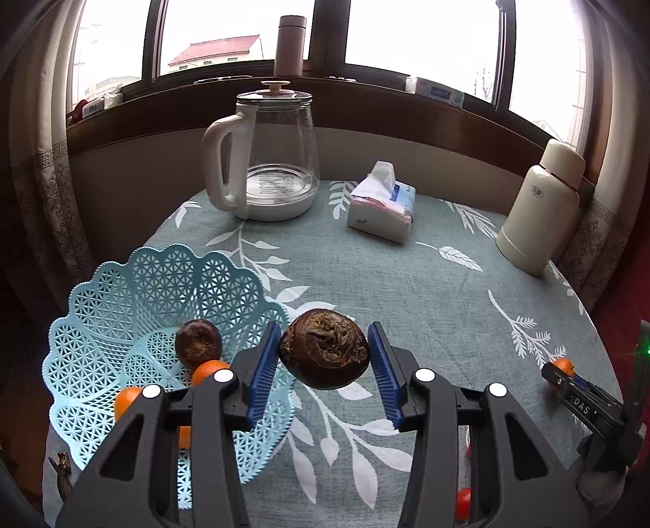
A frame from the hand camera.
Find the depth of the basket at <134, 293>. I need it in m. 0.189 m
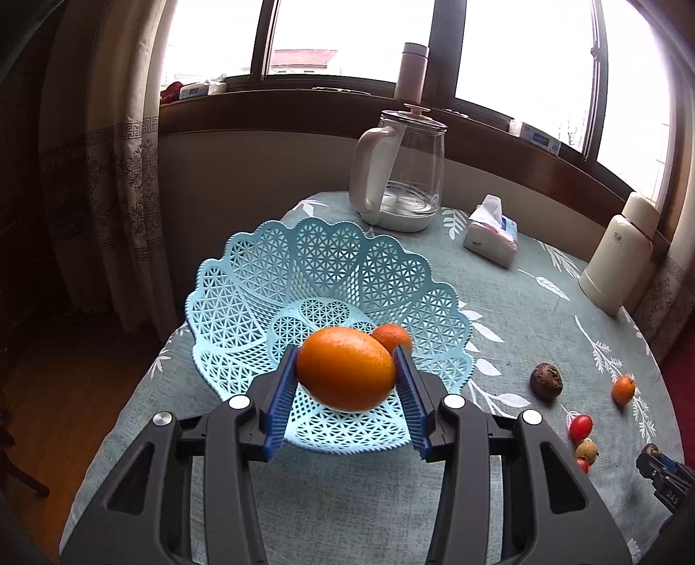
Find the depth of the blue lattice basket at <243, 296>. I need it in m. 0.217 m
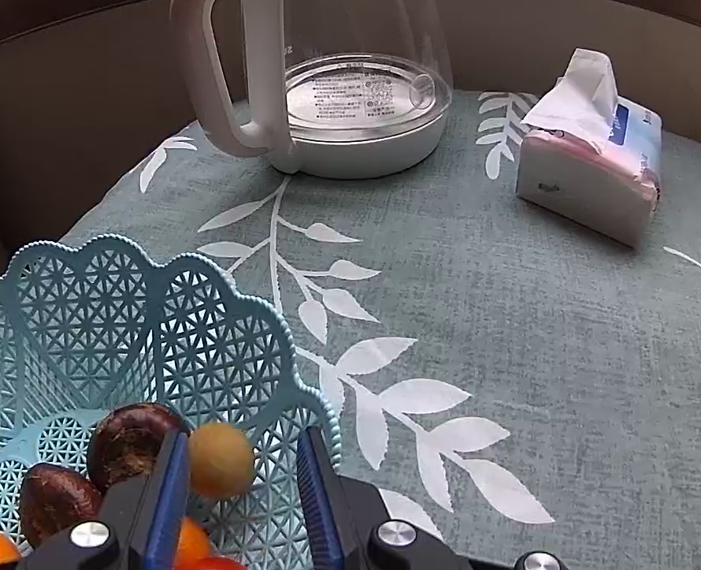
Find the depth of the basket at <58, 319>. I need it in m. 0.192 m
